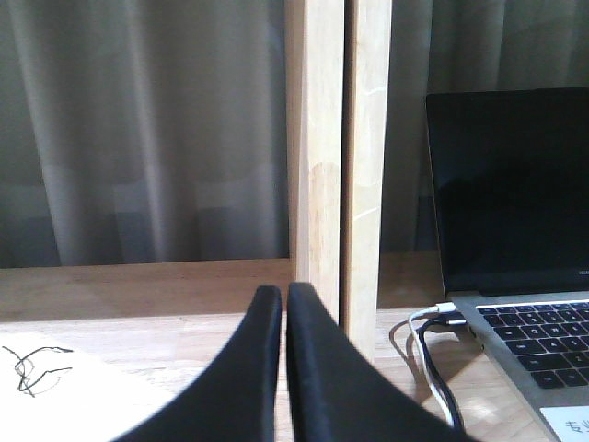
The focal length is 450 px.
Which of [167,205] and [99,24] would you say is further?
[167,205]

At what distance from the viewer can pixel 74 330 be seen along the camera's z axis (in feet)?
1.482

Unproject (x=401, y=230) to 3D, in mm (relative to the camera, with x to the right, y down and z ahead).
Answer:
(164, 40, 635)

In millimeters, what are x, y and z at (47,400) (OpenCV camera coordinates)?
(-186, 156, 360)

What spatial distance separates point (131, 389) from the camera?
36.8 centimetres

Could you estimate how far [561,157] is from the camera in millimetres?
494

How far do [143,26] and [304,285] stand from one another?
535 millimetres

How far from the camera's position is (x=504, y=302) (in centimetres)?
44.7

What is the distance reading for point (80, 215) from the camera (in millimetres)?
630

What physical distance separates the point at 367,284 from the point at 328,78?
0.402 feet

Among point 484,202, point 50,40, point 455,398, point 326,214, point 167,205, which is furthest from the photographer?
point 167,205

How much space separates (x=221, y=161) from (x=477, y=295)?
357 mm

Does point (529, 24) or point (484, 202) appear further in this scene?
point (529, 24)

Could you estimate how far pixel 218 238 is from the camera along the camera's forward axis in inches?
25.79

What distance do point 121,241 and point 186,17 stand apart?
315mm

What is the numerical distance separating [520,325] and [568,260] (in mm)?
119

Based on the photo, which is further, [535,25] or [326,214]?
[535,25]

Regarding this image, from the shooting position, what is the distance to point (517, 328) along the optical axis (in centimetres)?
40.9

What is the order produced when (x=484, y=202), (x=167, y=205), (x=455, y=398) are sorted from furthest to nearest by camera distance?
1. (x=167, y=205)
2. (x=484, y=202)
3. (x=455, y=398)

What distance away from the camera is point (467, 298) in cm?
45.3

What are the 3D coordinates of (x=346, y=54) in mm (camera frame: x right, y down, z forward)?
(32, -76, 237)

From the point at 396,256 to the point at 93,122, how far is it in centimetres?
42.8

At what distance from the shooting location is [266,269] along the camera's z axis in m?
0.571
